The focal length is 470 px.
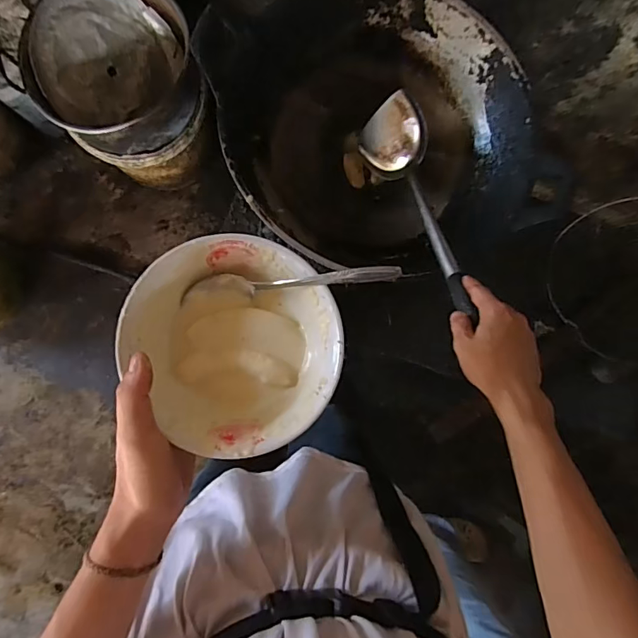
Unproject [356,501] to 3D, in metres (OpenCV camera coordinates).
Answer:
(0.037, 0.179, 0.456)

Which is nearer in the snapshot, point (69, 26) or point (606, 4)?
point (606, 4)

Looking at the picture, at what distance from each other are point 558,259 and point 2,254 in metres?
1.501

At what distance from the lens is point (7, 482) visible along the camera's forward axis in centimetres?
136.1

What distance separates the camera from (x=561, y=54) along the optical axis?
3.300 ft

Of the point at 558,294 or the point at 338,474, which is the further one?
the point at 558,294

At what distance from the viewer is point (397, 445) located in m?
1.645

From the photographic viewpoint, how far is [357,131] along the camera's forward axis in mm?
781

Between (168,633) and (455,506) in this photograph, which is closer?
(168,633)

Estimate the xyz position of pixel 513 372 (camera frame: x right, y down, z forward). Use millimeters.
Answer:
(177, 49, 426)

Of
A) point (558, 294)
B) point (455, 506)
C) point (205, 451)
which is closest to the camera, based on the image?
point (205, 451)

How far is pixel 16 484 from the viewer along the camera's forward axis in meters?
1.365

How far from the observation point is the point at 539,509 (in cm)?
39.2

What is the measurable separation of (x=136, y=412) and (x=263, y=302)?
129 mm

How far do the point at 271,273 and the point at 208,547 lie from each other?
23.4cm

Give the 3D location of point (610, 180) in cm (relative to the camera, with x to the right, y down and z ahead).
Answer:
(83.4, -39.5, 134.5)

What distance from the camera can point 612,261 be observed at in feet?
3.572

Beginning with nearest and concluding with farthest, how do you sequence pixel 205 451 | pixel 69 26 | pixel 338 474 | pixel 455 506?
pixel 205 451 → pixel 338 474 → pixel 69 26 → pixel 455 506

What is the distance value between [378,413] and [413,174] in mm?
1140

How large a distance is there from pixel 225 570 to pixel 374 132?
0.648 m

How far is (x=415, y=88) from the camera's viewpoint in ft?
2.618

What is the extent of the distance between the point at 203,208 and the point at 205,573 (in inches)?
50.73

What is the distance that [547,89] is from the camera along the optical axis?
112.2 centimetres
